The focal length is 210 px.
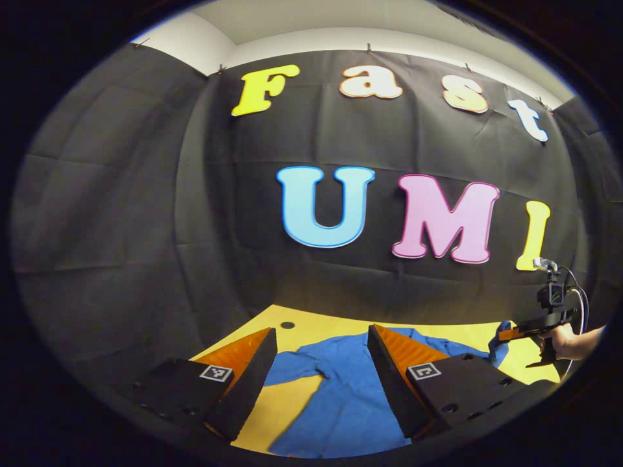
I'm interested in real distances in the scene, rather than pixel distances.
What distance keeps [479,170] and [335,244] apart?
612mm

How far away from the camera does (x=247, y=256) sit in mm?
858

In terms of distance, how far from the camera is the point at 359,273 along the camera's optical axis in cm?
72.1

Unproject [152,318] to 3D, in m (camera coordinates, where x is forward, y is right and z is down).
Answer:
(0.591, -0.652, 0.382)

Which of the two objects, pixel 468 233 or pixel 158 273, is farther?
pixel 158 273

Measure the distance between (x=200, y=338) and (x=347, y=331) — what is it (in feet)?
2.298

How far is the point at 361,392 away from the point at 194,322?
0.791 m

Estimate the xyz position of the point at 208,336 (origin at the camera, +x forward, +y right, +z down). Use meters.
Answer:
(0.808, -0.511, 0.565)

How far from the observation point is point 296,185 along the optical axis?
0.735 meters

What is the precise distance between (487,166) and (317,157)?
2.049 feet

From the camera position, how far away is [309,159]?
716 millimetres

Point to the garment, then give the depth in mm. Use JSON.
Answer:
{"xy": [339, 390], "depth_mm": 328}

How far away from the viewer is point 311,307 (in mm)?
823

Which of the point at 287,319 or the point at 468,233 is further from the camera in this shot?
the point at 287,319

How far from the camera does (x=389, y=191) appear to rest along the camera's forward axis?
25.88 inches

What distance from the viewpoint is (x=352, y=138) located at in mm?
668

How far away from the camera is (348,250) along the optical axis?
2.376ft
